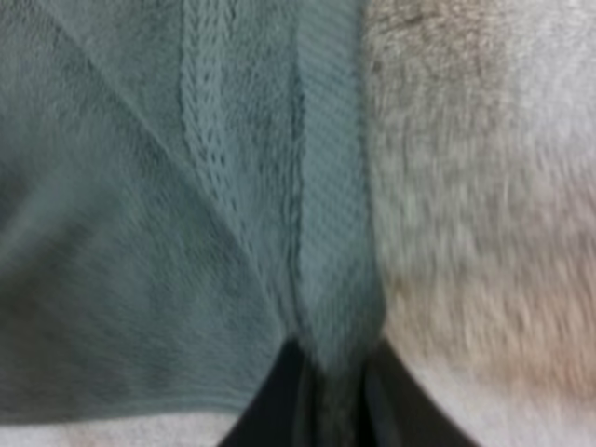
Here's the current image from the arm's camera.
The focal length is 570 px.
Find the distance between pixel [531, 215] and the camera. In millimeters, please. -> I'd estimate 130 millimeters.
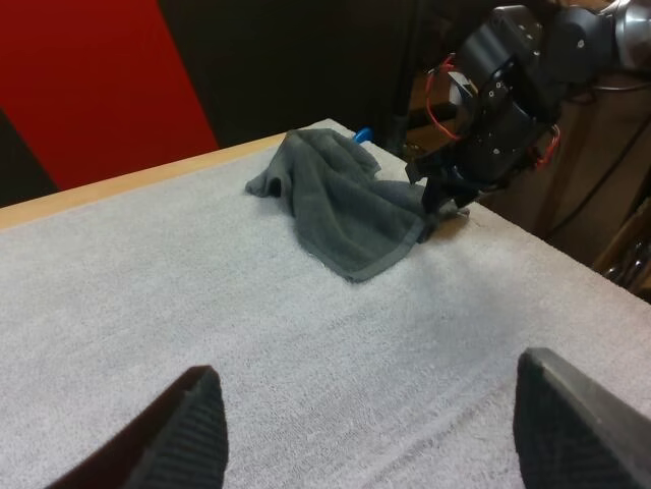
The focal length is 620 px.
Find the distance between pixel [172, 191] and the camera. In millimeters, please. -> I'd estimate 657 millimeters.
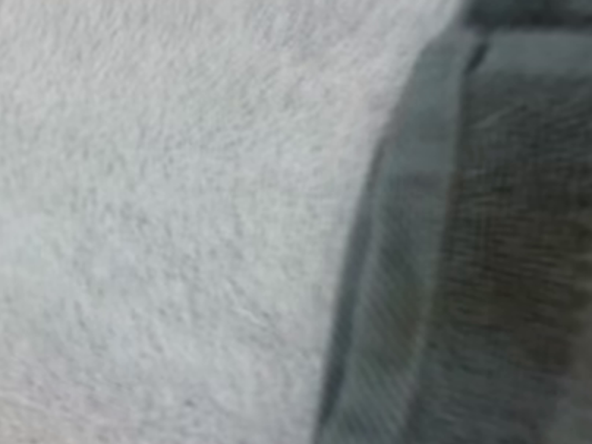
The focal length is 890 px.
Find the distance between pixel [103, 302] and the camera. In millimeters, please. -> I'd estimate 269 millimeters.
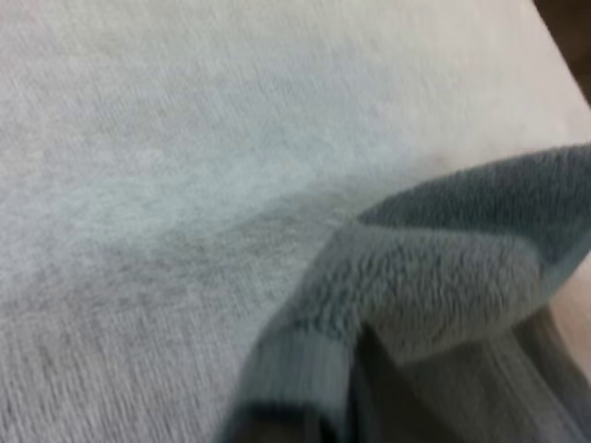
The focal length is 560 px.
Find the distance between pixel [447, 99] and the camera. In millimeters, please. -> I'd estimate 334 millimeters.
